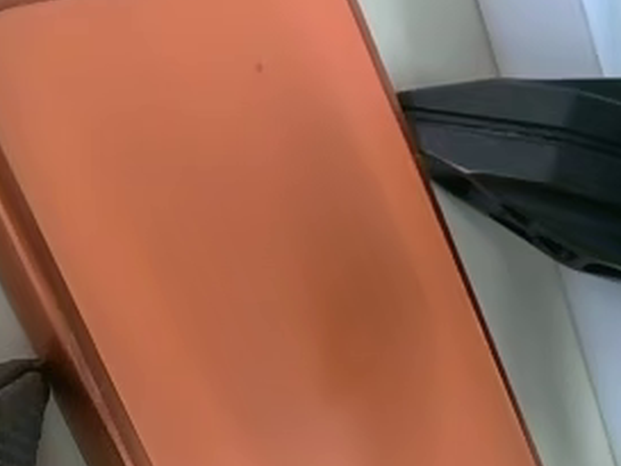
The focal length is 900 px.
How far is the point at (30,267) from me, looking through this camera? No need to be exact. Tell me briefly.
Close to 92 mm.
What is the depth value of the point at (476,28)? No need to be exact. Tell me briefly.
187 mm.
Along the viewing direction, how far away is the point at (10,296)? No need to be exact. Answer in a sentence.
That's 96 mm.
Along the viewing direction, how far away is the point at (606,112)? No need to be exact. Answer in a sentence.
The camera is 150 mm from the point at (606,112).
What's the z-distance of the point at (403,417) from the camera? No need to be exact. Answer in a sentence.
That's 126 mm.
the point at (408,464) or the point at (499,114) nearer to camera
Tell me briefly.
Going with the point at (408,464).
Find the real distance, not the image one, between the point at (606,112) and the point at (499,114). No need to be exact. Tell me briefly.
Approximately 17 mm.
